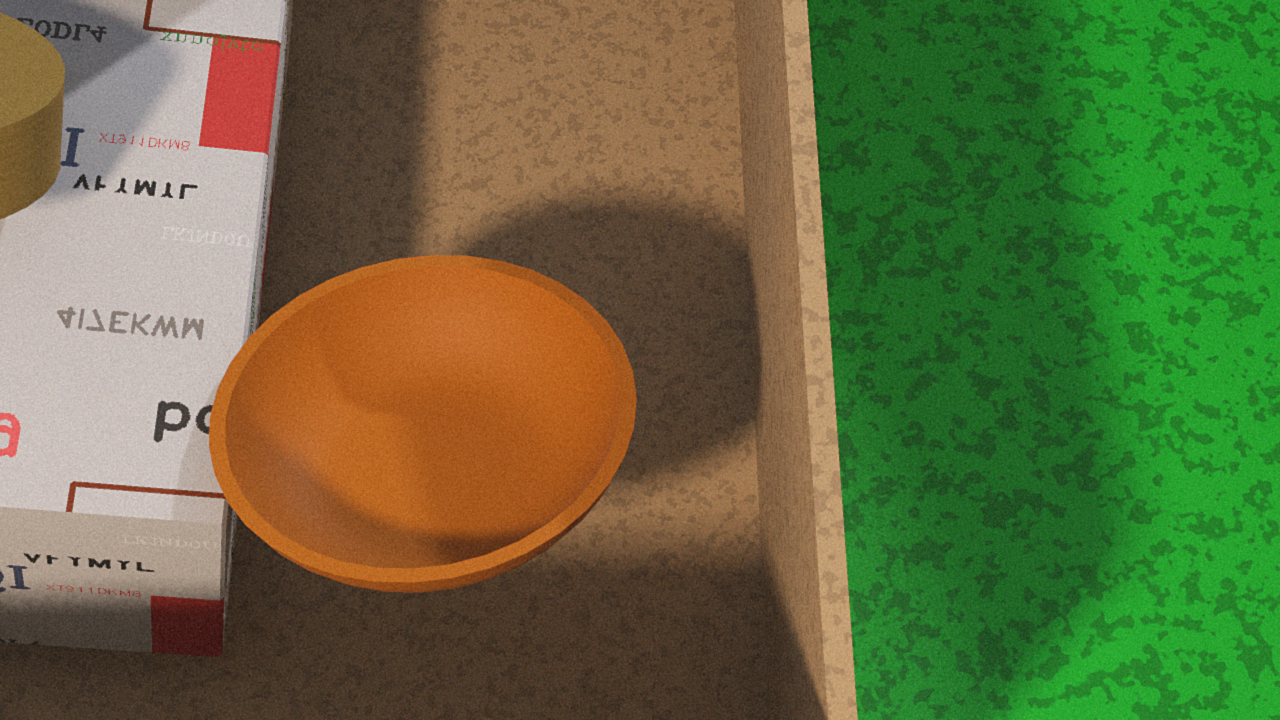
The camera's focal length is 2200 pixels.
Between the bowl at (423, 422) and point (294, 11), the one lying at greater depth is point (294, 11).
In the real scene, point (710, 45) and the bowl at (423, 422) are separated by 0.161 meters, point to point.
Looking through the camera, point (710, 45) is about 0.549 meters away.
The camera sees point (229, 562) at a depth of 0.442 meters.
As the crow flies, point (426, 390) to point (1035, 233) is 0.167 meters.
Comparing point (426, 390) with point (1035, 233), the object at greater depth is point (1035, 233).
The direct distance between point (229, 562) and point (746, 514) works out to 0.113 meters.
